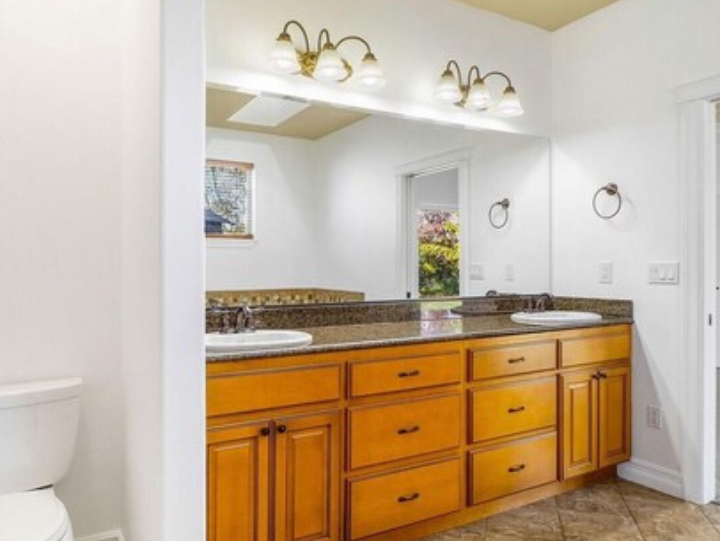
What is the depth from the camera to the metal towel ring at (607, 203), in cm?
303.9
